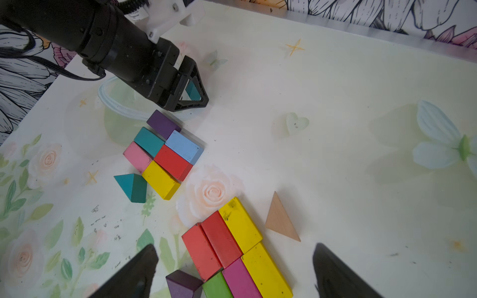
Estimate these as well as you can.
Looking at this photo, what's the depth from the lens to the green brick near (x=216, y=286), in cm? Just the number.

20.0

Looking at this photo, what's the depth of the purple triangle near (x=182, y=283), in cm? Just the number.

19.9

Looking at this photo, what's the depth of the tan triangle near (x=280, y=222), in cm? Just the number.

19.1

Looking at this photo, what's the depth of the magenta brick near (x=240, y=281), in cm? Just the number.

19.5

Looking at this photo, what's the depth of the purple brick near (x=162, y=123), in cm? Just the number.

28.6

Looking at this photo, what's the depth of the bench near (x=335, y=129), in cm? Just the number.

23.3

